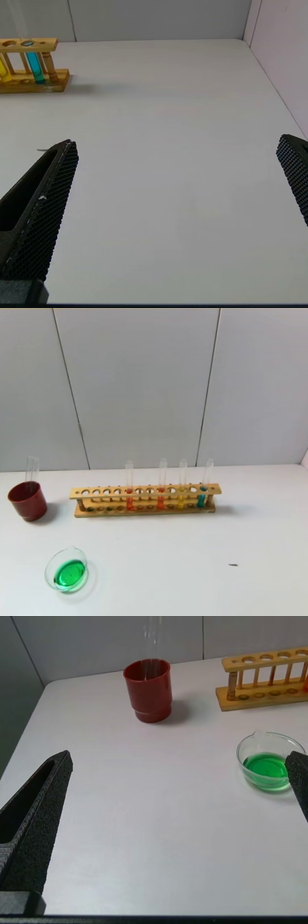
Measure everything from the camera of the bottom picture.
Q1. Tell me the distance from the viewpoint to the red cup at (148, 688). (in centimetres) Use a full sentence.
A1. The estimated depth of the red cup at (148, 688) from the camera is 46 cm.

Q2. How much is the width of the red cup at (148, 688) (centimetres)? Use a full sentence.
A2. To fit around the red cup at (148, 688), the fingers should spread 8 cm.

Q3. how long the red cup at (148, 688) is (centimetres)? Use a full sentence.
A3. The longest measurement of the red cup at (148, 688) is around 12 cm.

